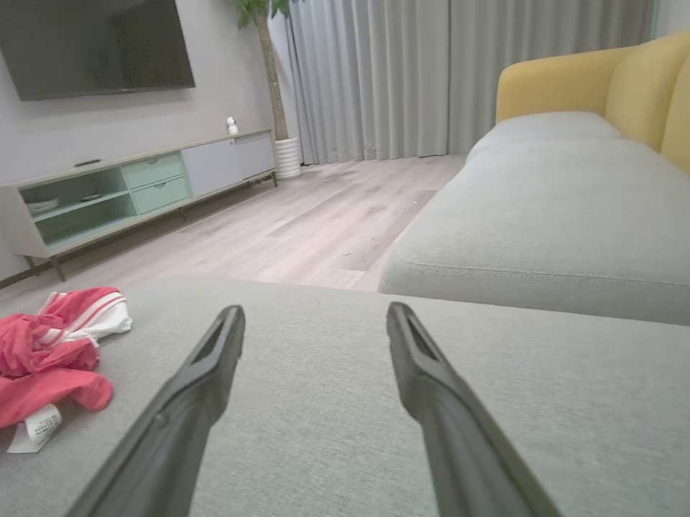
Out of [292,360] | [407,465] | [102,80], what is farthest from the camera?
[102,80]

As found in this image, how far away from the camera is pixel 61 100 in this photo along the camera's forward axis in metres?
1.921

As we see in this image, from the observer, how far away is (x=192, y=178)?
92.88 inches

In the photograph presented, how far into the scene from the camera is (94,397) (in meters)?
0.275

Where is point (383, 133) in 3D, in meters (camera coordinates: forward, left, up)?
(3.830, -0.387, 1.286)

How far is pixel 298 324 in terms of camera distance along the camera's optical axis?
1.230 ft

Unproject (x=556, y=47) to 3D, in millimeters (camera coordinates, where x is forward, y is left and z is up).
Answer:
(3036, -1672, 1676)

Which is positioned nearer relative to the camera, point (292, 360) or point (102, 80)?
point (292, 360)

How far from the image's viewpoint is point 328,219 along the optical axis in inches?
82.56

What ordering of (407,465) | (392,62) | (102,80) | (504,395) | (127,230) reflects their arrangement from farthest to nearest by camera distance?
1. (392,62)
2. (127,230)
3. (102,80)
4. (504,395)
5. (407,465)

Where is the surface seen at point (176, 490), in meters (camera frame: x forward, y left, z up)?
(0.056, 0.030, -0.041)

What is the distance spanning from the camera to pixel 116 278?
5.267 ft

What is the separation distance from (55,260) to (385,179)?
7.465 ft

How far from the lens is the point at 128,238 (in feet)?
7.405

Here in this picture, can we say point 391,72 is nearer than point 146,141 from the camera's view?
No

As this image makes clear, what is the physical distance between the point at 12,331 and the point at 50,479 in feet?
0.467

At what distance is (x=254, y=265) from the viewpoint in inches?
61.07

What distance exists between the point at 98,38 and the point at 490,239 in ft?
8.312

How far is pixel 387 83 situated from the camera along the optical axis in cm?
363.5

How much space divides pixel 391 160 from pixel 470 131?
76.8 centimetres

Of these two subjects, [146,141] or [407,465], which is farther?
[146,141]

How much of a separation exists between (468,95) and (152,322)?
362.5 centimetres

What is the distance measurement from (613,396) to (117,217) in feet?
7.811
